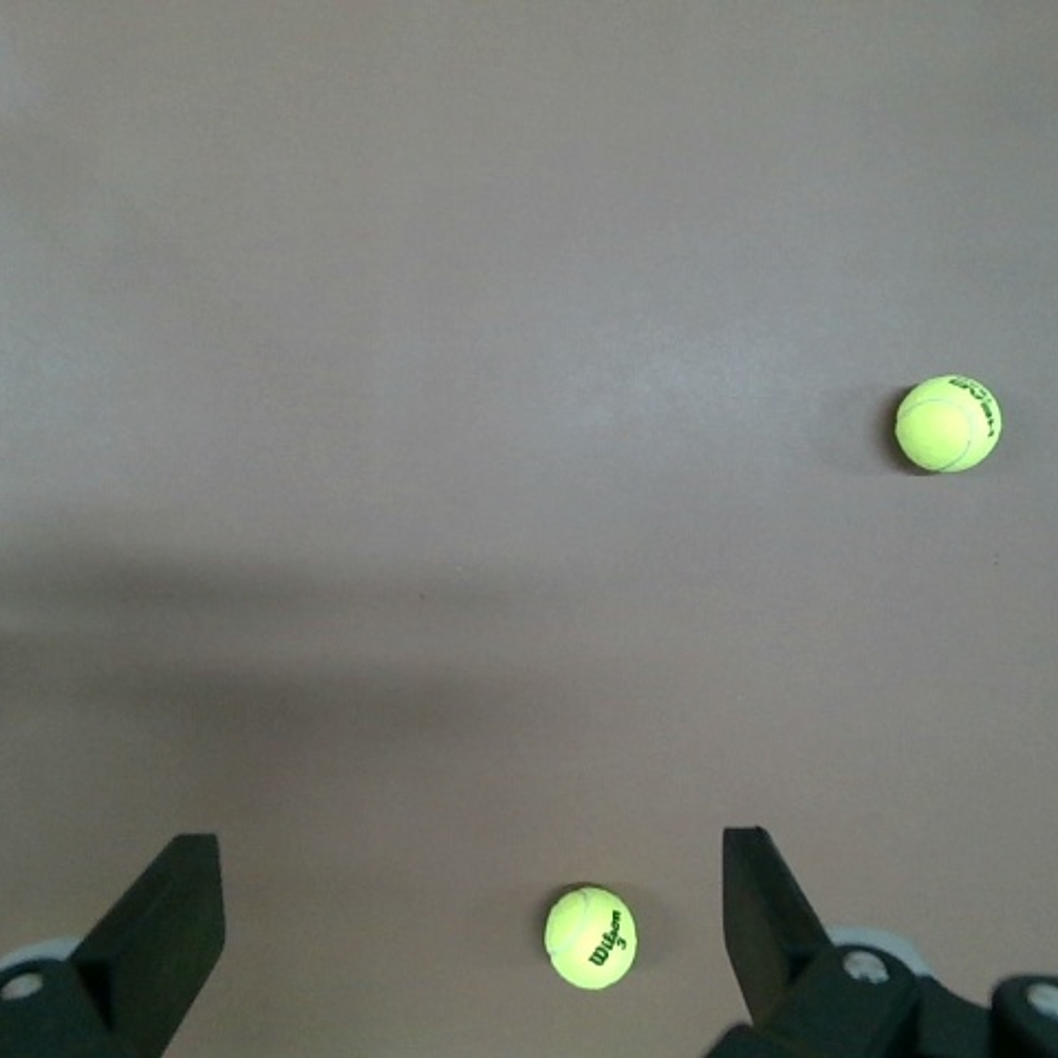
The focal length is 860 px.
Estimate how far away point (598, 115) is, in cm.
61.2
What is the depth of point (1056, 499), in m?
0.63
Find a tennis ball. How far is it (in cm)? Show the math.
Position in the image: (948, 417)
Opposite edges: (948, 375), (948, 470)
Size in the image = 470 − 375 = 95 px
Physical size ≈ 6.4 cm
Distance = focal length × physical size / size in the image = 860 × 6.4 / 95 = 57.9 cm
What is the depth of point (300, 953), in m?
0.68
